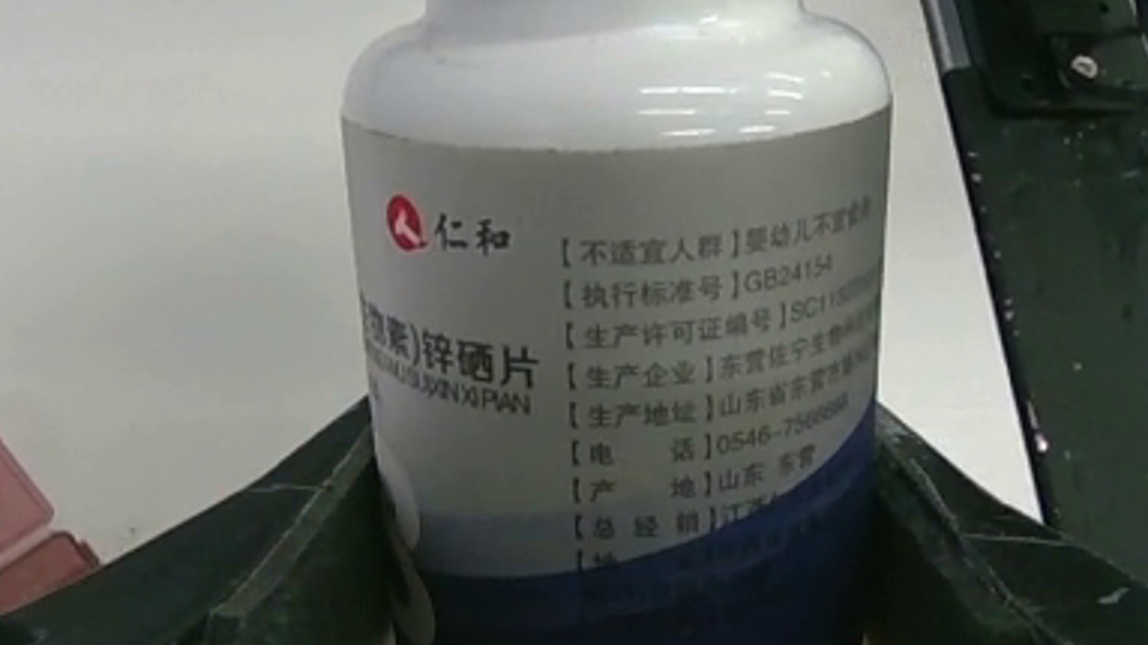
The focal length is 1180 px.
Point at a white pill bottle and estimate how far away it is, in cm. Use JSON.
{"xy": [618, 154], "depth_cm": 8.9}
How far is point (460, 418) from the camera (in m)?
0.100
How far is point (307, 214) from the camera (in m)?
0.378
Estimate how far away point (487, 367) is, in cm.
9.7
